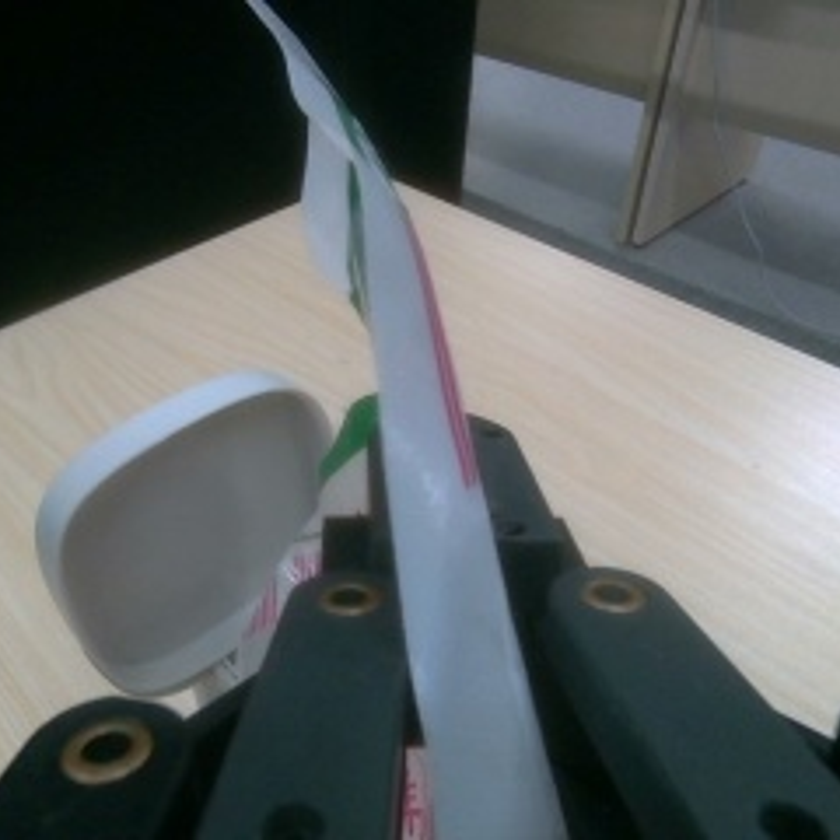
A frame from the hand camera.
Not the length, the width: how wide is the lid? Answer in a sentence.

The estimated width of the lid is 7.2cm.

